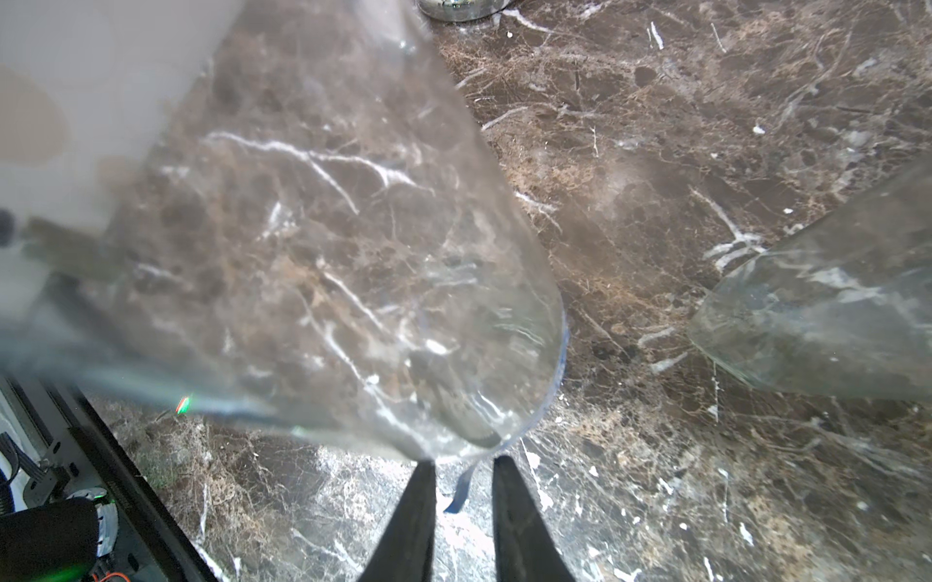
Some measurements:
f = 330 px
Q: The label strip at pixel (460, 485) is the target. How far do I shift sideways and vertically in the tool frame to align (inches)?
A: 0.1 inches left / 4.8 inches down.
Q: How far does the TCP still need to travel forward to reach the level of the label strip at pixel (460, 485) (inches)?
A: 3.1 inches forward.
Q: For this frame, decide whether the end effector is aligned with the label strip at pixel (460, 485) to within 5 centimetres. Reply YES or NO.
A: NO
